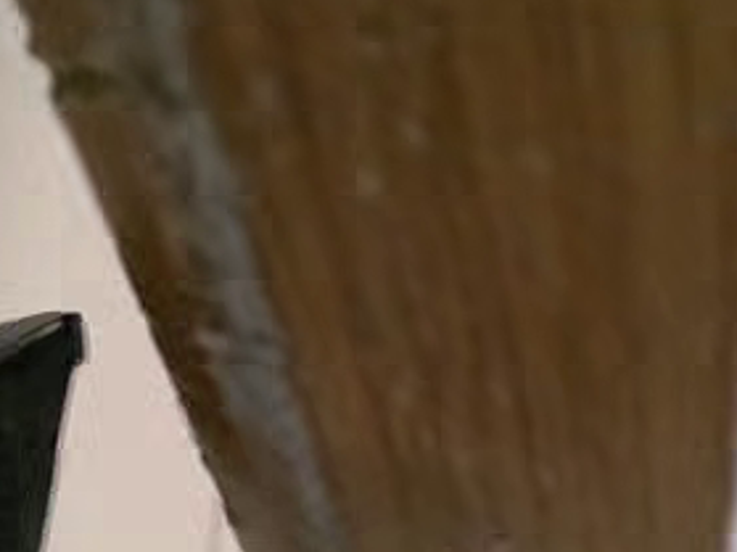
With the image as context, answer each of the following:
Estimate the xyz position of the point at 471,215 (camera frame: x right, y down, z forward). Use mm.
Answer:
(6, -3, 59)

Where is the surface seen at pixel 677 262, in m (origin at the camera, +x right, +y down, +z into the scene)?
(0.018, -0.001, 0.060)

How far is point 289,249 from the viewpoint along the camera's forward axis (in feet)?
0.202

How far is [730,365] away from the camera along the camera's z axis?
64 millimetres

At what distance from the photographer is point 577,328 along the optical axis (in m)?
0.065

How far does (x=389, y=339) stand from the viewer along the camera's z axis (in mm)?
66

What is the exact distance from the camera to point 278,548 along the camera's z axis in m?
0.081

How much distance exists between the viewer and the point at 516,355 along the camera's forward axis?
0.217ft

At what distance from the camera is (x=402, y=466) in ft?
0.239

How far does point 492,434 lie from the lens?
0.070m

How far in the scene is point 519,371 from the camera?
6.7 centimetres

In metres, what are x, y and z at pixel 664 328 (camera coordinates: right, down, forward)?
(0.018, 0.003, 0.063)
